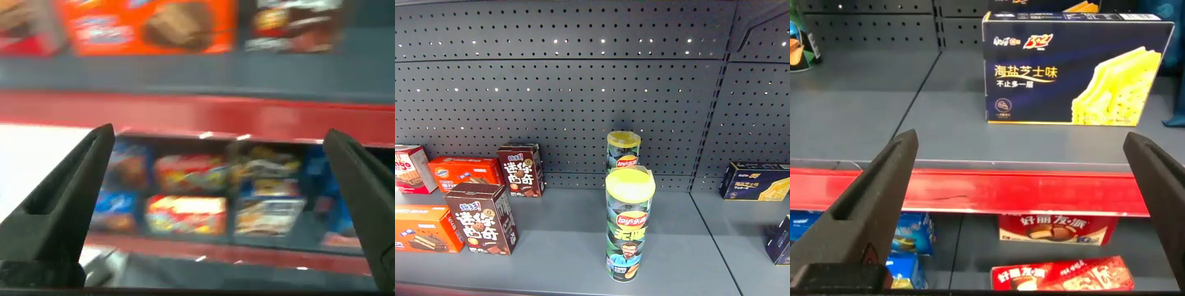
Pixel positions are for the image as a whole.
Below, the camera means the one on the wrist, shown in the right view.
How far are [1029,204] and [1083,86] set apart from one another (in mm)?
124

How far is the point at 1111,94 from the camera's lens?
25.6 centimetres

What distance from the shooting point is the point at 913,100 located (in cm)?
34.1

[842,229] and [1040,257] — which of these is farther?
[1040,257]

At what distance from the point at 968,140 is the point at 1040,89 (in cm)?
8.8

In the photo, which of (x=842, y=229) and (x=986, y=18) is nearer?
(x=842, y=229)

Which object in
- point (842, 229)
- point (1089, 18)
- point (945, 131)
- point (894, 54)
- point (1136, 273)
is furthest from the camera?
point (1136, 273)

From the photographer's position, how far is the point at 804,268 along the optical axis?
6.3 centimetres

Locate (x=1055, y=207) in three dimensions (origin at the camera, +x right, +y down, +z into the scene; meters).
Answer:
(0.062, 0.054, 0.241)

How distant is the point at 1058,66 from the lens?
245 millimetres

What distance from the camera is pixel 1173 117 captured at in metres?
0.273

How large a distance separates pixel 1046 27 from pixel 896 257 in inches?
17.42

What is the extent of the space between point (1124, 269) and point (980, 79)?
0.406m

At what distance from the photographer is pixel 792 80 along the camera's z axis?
405 millimetres

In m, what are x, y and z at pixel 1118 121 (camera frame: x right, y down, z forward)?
(0.137, -0.028, 0.274)

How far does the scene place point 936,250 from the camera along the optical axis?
2.019 ft

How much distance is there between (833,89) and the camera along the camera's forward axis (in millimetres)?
374

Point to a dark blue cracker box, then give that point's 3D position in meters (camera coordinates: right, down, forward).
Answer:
[1077,70], at (0.084, -0.072, 0.245)
